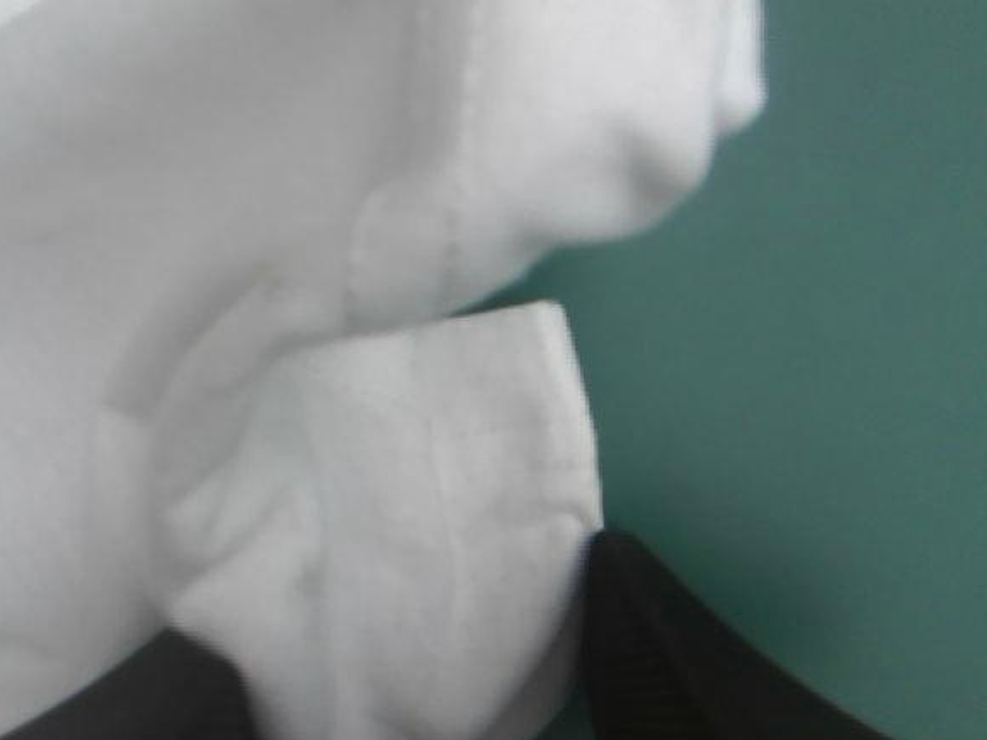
Q: From the end effector's own viewpoint, up or down to point at the white cloth at pixel (x=160, y=194)?
A: Up.
Q: My fingers vs the white cloth at pixel (x=160, y=194): how far apart, left to right (millimeters)?
A: Left: 44 millimeters.
Q: What is the depth gap between the gripper fingertips and the white cloth at pixel (x=160, y=194), along the approach direction only (millimeters)?
A: About 25 millimeters.
